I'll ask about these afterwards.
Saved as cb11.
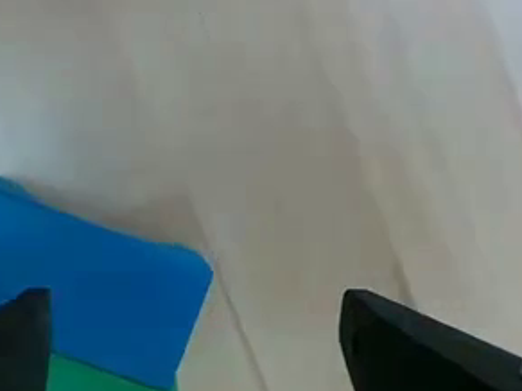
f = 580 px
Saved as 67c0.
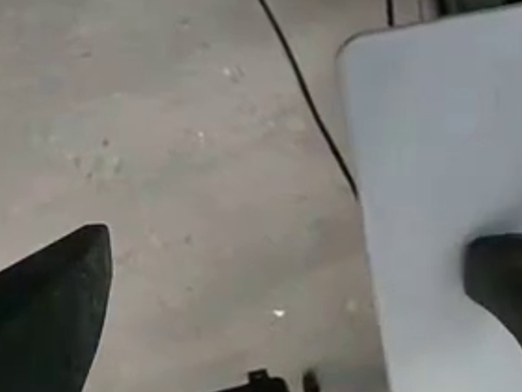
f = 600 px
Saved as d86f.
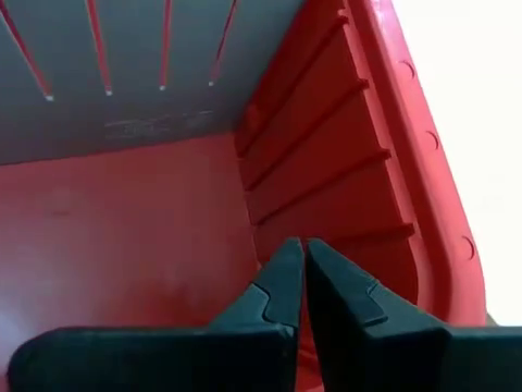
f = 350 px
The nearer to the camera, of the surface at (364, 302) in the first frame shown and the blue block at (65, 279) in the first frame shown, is the surface at (364, 302) in the first frame shown.
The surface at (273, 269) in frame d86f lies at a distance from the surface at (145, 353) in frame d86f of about 49 mm.
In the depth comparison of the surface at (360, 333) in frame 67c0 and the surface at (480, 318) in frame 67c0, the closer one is the surface at (480, 318) in frame 67c0.
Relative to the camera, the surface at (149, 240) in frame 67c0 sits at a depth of 1072 mm.
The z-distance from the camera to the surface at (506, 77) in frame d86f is 523 mm.
